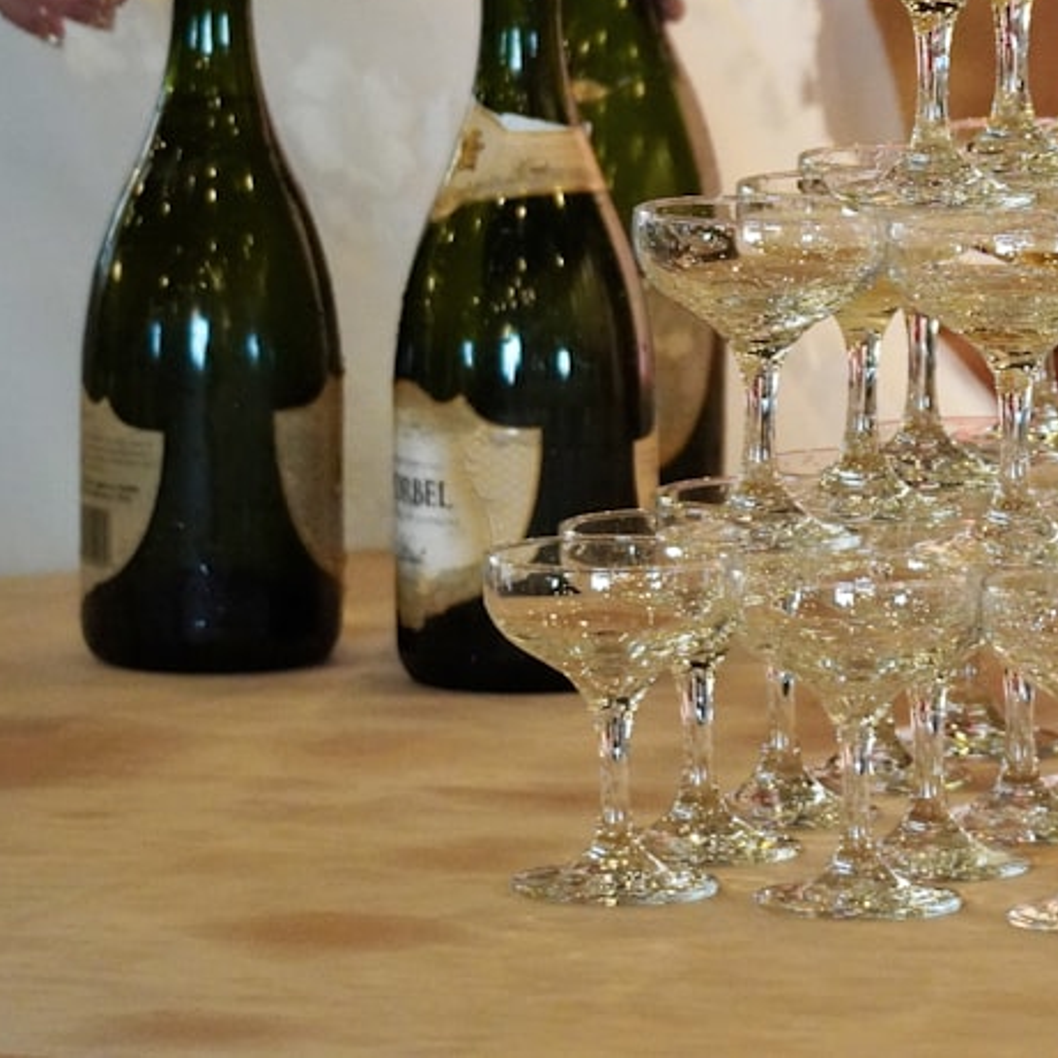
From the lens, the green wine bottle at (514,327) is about 6.5ft away.
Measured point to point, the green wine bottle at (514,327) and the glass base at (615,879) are 1.3ft apart.
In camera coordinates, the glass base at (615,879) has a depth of 5.4ft.
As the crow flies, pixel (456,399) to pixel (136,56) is 1.8ft.
